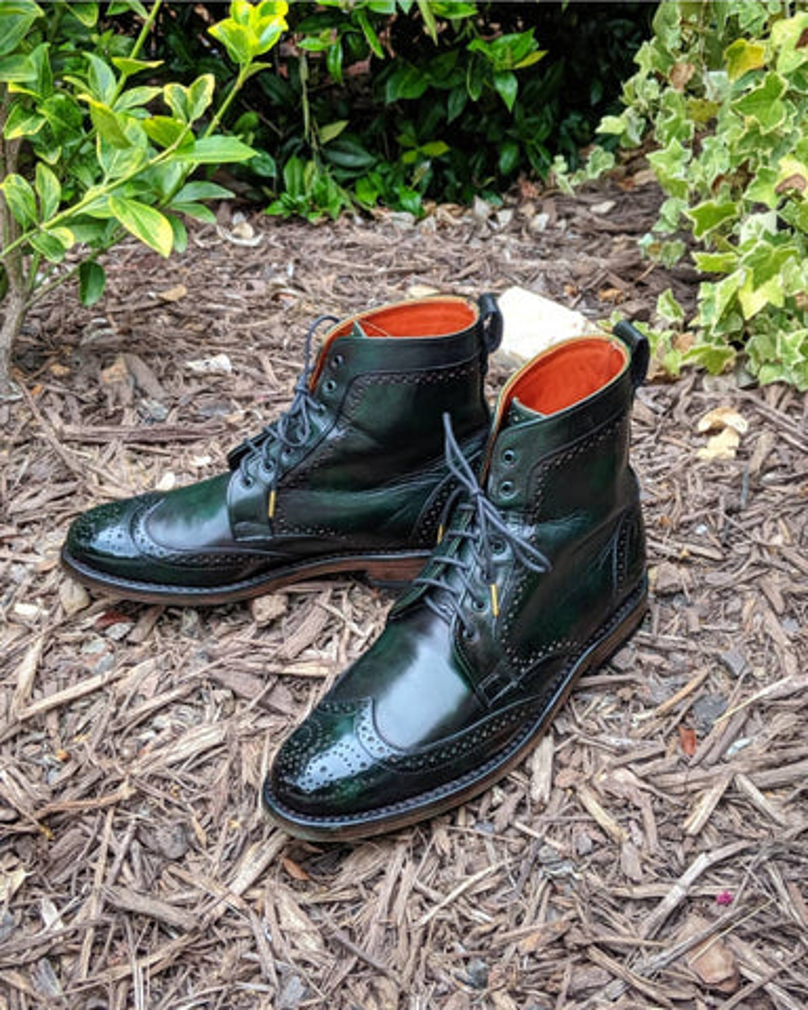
**Question:** width of the green leather boot seen at column 487, row 607 in centimeters? Leave out the unit.
**Answer:** 9.4

